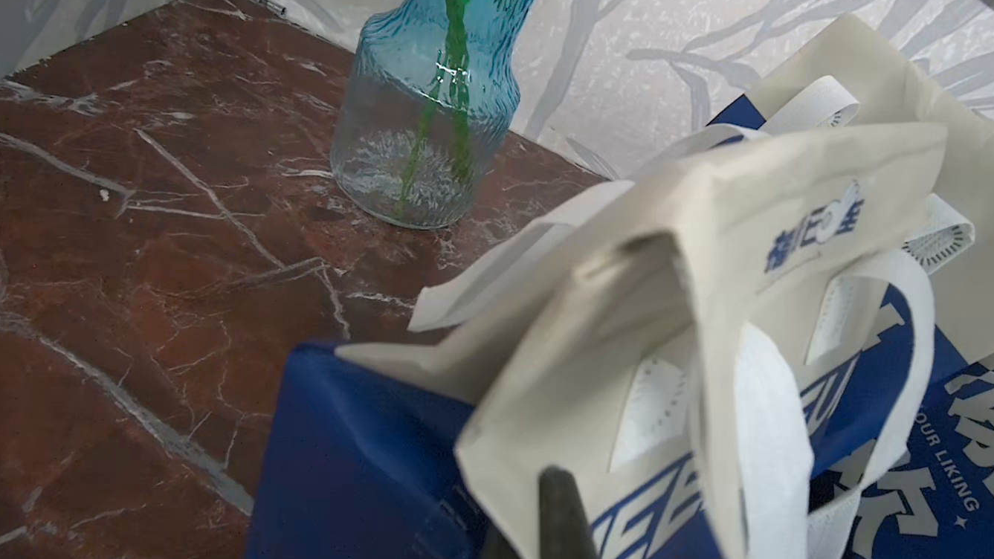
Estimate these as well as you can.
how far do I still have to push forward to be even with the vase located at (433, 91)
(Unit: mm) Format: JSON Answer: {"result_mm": 273}
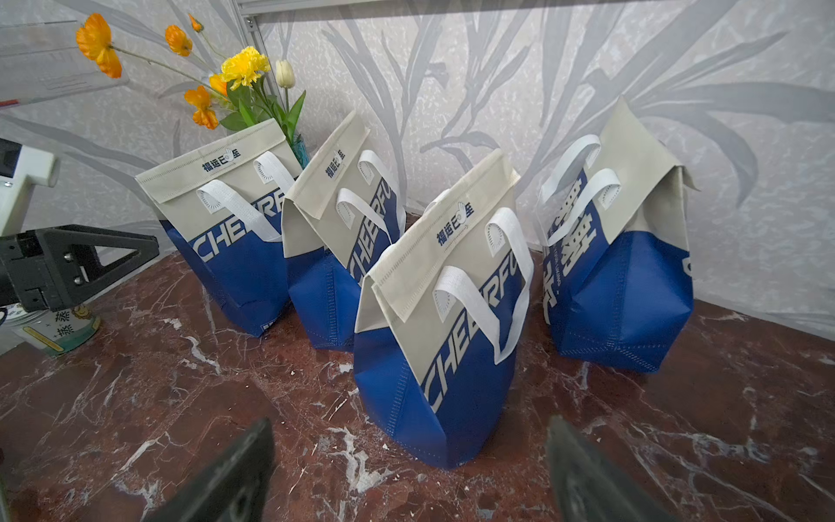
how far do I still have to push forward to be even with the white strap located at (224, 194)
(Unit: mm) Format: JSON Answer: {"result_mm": 300}
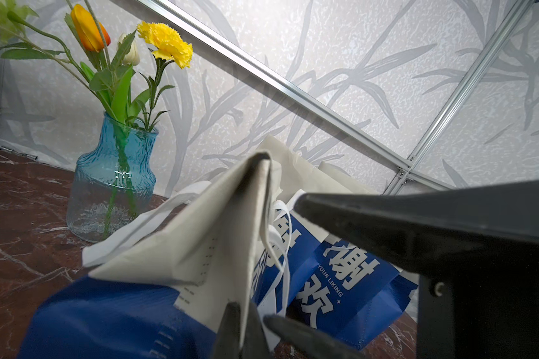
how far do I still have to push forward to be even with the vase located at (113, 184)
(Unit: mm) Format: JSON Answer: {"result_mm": 246}
